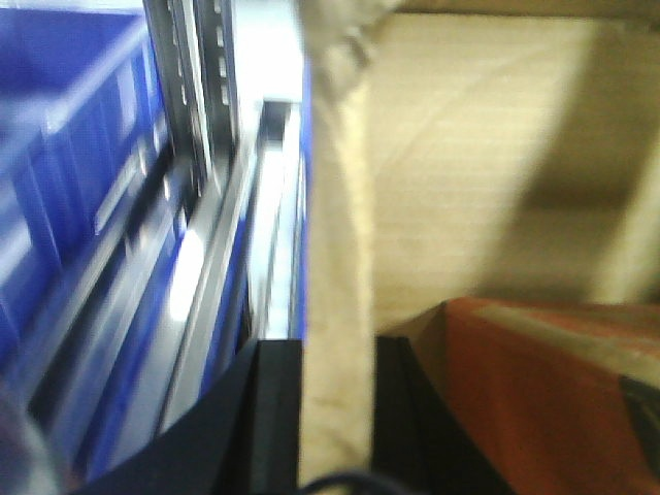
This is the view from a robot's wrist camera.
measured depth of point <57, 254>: 58.6 cm
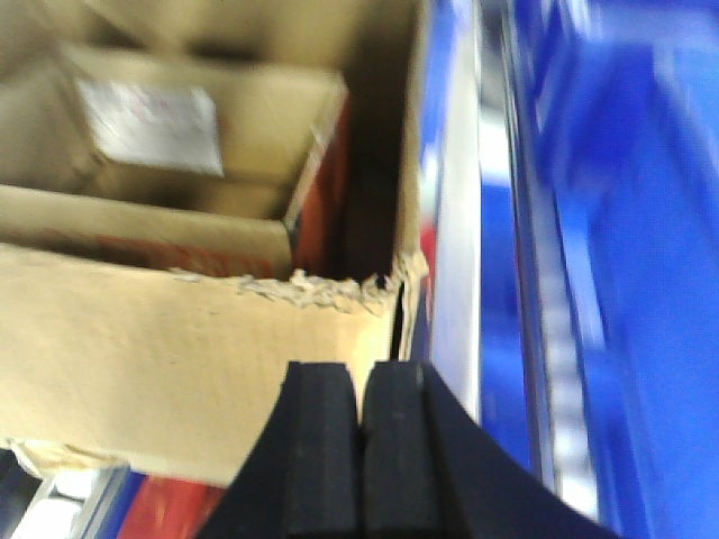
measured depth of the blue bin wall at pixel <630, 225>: 42.4 cm
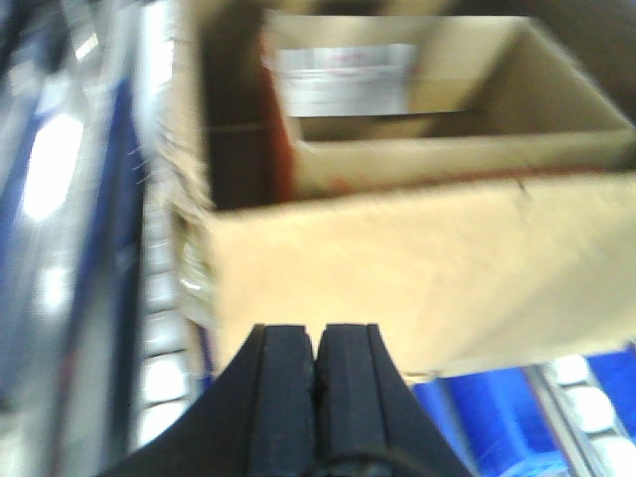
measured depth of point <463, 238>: 22.5 cm
